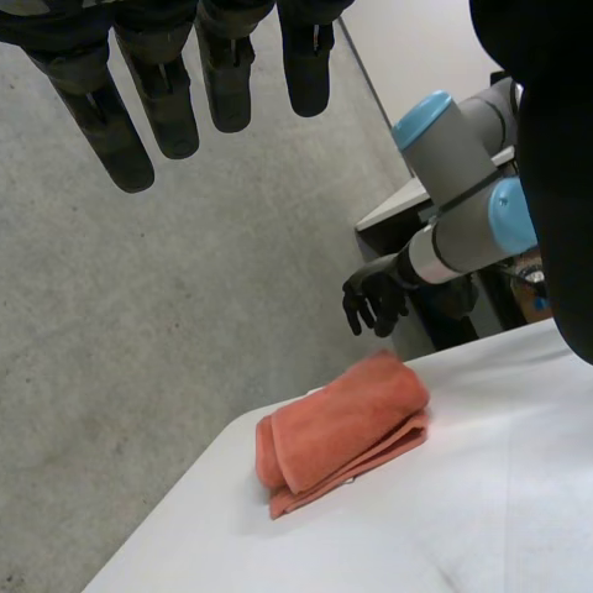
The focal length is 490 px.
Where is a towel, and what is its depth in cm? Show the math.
Position in the image: (342, 434)
Edge pixels: (257, 473), (424, 385)
Apparent size = √((424 − 257)² + (473 − 385)²) = 189 px
Physical size ≈ 22.3 cm
Distance = focal length × physical size ÷ apparent size = 490 × 22.3 ÷ 189 = 57.8 cm
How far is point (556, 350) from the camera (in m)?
0.57
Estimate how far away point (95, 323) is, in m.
0.76
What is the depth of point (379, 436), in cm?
57.2
